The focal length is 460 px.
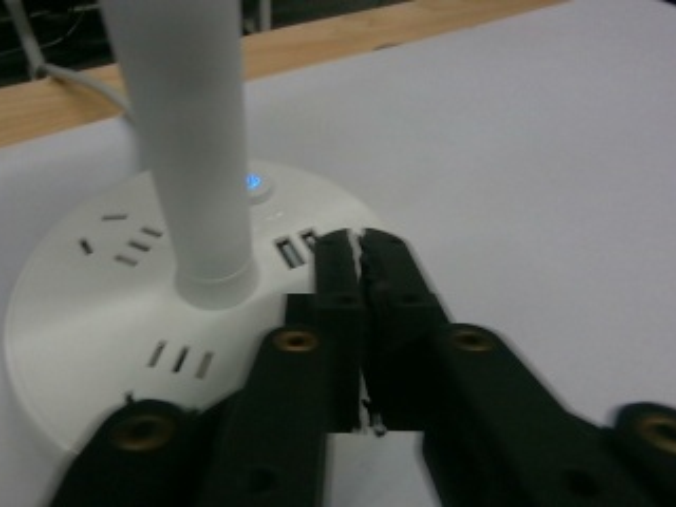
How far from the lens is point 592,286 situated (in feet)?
0.608

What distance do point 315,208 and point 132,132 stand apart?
0.411 ft

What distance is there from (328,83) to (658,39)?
10.92 inches

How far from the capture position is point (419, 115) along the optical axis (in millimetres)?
256

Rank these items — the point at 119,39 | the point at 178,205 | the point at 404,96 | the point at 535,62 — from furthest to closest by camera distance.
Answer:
the point at 535,62 → the point at 404,96 → the point at 178,205 → the point at 119,39

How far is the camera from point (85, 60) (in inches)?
61.10

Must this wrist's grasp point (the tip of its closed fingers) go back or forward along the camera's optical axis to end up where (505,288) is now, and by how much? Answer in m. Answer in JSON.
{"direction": "forward", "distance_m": 0.066}

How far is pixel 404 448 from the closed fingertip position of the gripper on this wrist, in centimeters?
5.6

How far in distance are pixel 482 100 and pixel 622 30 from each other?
0.187 m

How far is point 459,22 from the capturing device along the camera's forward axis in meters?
0.389

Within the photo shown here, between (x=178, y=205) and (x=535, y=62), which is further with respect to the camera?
(x=535, y=62)

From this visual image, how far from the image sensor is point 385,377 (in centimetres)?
8.2

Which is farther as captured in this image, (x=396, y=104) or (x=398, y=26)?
(x=398, y=26)

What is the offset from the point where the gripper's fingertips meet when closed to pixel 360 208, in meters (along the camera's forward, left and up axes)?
(0.044, -0.004, 0.022)

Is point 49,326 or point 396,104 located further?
point 396,104

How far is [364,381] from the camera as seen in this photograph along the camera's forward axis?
0.085m

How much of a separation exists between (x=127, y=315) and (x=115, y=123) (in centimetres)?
14.7

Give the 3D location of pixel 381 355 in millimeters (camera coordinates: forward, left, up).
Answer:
(82, -8, -18)

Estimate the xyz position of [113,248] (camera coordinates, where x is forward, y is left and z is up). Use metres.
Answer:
(0.134, 0.068, 0.002)

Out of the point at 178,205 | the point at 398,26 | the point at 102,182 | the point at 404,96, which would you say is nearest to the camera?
the point at 178,205

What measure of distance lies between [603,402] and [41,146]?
0.829 ft

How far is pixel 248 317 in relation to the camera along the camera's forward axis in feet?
0.404

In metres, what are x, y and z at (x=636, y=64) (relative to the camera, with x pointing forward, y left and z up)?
(0.330, -0.208, 0.132)

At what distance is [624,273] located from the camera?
0.191m

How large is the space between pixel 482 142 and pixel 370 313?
0.186 metres

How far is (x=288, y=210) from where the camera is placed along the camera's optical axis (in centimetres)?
15.2

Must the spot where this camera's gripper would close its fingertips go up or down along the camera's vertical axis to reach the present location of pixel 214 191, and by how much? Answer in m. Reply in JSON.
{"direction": "up", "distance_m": 0.020}
